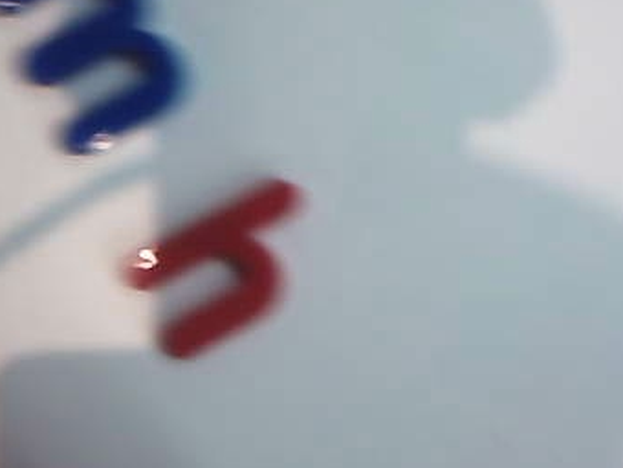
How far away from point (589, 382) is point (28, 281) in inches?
3.98

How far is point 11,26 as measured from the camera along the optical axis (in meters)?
0.14

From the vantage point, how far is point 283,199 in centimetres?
14.5

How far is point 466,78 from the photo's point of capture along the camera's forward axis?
145 mm

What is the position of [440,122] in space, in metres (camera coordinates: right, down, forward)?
(0.023, -0.020, 0.146)

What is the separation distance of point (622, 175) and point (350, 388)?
2.43 inches

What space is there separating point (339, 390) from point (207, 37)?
0.07 metres

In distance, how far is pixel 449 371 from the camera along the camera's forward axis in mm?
150

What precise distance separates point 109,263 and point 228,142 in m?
0.03

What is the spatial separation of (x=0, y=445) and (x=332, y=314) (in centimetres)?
6.1

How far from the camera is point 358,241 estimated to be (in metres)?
0.15

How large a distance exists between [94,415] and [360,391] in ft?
0.15

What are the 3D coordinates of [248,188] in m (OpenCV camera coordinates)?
(-0.011, -0.008, 0.145)

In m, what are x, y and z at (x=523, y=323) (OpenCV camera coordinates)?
(0.038, 0.016, 0.150)

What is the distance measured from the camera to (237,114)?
0.471 feet

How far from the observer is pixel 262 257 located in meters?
0.14

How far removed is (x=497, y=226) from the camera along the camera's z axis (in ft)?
0.49

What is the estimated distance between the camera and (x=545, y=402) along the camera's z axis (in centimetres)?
15.2
